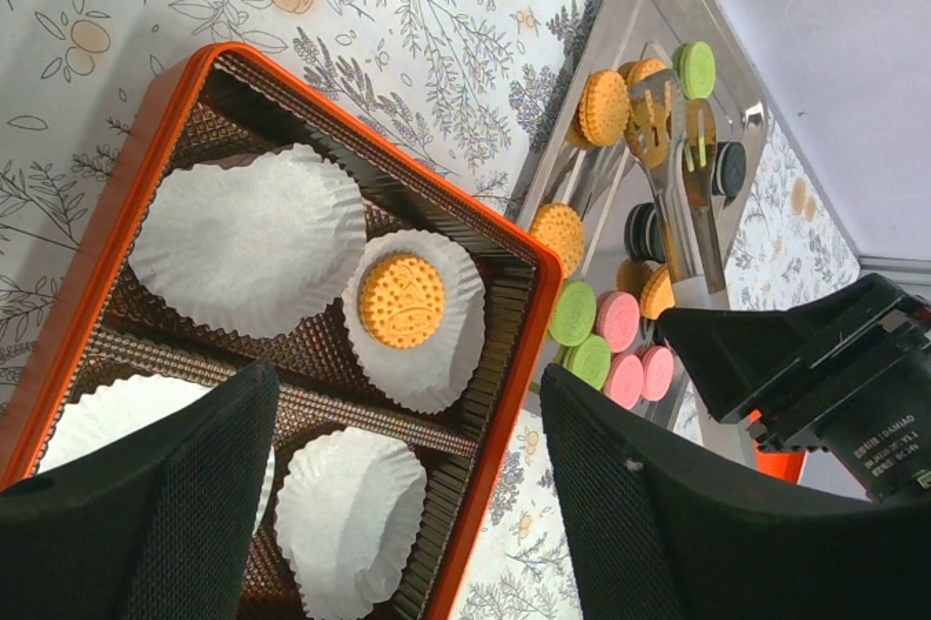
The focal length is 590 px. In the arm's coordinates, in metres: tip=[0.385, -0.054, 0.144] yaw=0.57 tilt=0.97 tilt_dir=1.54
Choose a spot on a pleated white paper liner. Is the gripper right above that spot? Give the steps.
Pleated white paper liner: pixel (459, 331)
Where the gripper would land: (230, 313)
Gap right in the image ≈ 0.130 m
Gap up in the image ≈ -0.023 m
Image right, in the arm's axes = (cos(yaw), sin(yaw)) = (cos(0.57), sin(0.57)) = (0.842, 0.540)
Image up, in the arm's axes = (-sin(yaw), cos(yaw)) = (-0.540, 0.842)
Move = gap right × image right + gap up × image up = 0.130 × (0.842, 0.540) + (-0.023) × (-0.540, 0.842) = (0.122, 0.051) m
Goal = tip + move = (0.385, -0.054) + (0.122, 0.051) = (0.507, -0.003) m
Length of the move = √(0.122² + 0.051²) = 0.132 m
Lined up (within 0.02 m)? 0.132 ≥ 0.02, so no
